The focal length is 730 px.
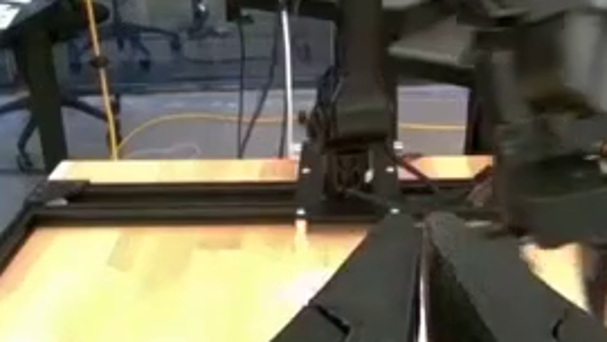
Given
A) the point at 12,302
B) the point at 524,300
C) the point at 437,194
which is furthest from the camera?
the point at 437,194

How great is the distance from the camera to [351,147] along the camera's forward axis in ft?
2.667

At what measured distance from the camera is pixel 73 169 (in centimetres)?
97.3

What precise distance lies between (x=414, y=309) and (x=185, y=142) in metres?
2.991

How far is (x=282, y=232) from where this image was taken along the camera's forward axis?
0.802 metres

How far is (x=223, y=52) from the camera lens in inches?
147.92

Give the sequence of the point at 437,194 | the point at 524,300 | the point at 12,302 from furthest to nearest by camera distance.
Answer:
the point at 437,194, the point at 12,302, the point at 524,300

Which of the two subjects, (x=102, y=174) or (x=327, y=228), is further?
(x=102, y=174)

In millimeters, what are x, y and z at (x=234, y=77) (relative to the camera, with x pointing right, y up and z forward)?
(-345, 484, 3766)

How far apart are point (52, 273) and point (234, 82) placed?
2983 millimetres

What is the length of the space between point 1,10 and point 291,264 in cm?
174.0

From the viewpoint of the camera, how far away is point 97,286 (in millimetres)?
735

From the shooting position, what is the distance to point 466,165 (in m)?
0.914

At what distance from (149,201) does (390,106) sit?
31.0 centimetres

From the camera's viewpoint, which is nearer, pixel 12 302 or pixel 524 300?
pixel 524 300

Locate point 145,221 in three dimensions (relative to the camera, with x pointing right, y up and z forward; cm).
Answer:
(-17.8, -5.6, 84.9)

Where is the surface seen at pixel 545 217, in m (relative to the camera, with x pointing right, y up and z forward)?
(0.145, -0.027, 0.429)

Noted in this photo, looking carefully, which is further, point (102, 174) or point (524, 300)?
point (102, 174)

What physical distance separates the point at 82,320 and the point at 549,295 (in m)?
0.664

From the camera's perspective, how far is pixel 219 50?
3.753 m

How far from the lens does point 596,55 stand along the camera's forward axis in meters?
0.395

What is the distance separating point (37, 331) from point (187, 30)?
3183mm

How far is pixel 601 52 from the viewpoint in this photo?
1.294ft
